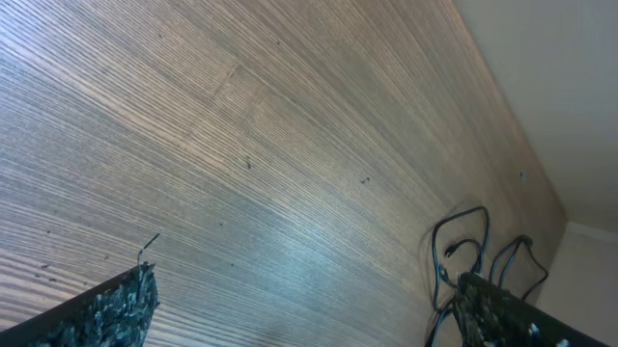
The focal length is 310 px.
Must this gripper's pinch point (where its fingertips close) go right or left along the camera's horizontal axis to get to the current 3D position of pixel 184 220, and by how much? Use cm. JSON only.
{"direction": "left", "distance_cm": 11.3}

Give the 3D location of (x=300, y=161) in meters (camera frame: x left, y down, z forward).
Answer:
(0.010, -0.014, 0.343)

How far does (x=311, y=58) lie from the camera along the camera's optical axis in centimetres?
33.2

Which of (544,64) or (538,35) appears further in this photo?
(544,64)

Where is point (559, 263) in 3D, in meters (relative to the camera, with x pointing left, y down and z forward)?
(-0.669, 0.240, 0.830)

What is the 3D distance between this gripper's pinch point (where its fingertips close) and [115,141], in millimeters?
222

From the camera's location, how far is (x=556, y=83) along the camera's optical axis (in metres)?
0.48

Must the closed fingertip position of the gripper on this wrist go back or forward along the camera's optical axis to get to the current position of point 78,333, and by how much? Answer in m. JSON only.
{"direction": "back", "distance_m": 0.031}

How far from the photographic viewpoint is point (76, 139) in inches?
9.12

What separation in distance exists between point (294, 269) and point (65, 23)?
301mm

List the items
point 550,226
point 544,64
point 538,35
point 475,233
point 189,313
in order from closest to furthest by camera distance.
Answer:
point 189,313 < point 538,35 < point 544,64 < point 475,233 < point 550,226

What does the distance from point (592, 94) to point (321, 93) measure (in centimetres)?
43.3

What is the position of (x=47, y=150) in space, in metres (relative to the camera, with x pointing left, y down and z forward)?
(0.189, -0.017, 0.223)

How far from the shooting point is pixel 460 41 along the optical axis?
0.47m

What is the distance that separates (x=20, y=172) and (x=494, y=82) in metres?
0.63

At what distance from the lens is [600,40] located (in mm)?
392

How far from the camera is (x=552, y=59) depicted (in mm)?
449

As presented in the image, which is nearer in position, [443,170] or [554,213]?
[443,170]

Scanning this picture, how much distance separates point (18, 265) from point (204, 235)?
5.20 inches

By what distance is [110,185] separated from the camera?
0.25m

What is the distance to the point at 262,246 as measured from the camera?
0.33 m

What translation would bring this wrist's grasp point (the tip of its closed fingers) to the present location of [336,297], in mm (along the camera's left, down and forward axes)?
(-35, 126, 309)

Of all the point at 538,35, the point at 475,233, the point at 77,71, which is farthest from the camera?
the point at 475,233

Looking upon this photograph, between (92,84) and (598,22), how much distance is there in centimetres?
54.2

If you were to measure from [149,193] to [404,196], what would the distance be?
32.8cm

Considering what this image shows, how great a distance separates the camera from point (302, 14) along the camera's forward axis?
12.53 inches

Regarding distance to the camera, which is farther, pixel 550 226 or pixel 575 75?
pixel 550 226
